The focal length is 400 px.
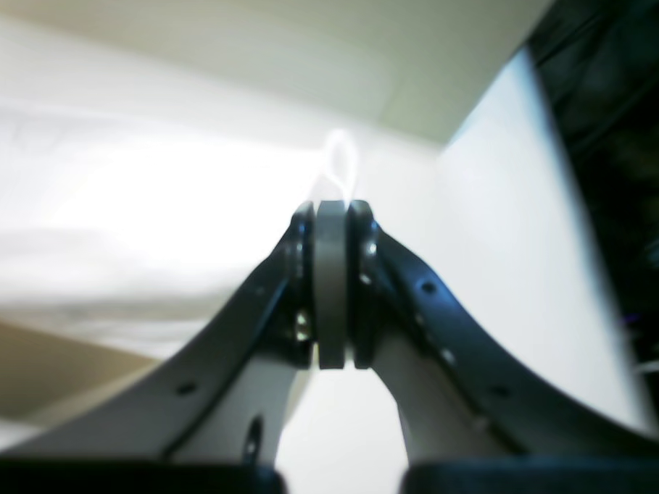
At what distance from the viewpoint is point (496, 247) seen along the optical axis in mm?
501

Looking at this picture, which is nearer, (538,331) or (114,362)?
(114,362)

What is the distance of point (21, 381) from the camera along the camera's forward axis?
29.2cm

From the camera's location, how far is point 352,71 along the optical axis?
46.7 centimetres

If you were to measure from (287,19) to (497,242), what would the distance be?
363mm

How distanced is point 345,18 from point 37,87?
0.312 metres

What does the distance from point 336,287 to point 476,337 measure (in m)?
0.038

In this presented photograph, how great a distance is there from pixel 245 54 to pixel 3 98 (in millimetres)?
232

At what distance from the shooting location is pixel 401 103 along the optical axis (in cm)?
49.7

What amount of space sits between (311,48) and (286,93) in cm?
6.6

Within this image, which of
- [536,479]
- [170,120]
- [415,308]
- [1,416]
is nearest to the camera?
[536,479]

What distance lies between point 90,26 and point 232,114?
0.562 ft

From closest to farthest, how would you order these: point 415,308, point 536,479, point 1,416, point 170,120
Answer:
1. point 536,479
2. point 415,308
3. point 1,416
4. point 170,120

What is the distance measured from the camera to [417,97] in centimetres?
48.7

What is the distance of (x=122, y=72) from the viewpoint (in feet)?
1.485

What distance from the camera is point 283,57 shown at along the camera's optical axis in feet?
1.513

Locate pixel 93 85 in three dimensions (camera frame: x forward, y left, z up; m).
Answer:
(0.433, 0.240, 0.166)

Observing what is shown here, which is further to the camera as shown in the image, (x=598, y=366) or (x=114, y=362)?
(x=598, y=366)

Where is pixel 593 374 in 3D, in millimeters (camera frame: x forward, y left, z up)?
(435, -309, -149)

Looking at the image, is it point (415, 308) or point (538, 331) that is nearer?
point (415, 308)

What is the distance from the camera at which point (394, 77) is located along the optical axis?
1.538 feet

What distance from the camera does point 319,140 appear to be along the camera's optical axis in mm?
493

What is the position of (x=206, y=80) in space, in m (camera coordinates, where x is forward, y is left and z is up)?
(0.482, 0.142, 0.196)
